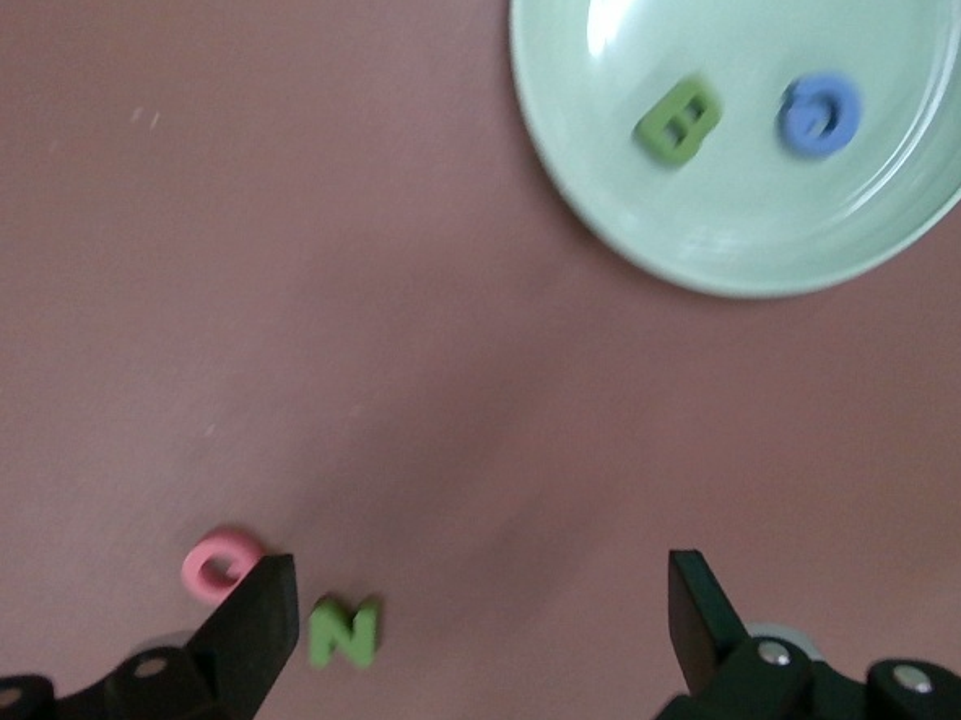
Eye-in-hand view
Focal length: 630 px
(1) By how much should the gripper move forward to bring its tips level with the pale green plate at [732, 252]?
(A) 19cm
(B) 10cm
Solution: B
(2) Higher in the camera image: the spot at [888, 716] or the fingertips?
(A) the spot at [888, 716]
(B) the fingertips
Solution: B
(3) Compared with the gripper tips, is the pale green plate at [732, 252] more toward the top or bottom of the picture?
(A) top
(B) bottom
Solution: A
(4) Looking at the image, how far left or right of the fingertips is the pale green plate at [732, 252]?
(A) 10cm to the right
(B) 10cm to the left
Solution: A
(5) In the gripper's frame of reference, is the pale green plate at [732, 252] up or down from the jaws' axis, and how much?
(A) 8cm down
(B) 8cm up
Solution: B
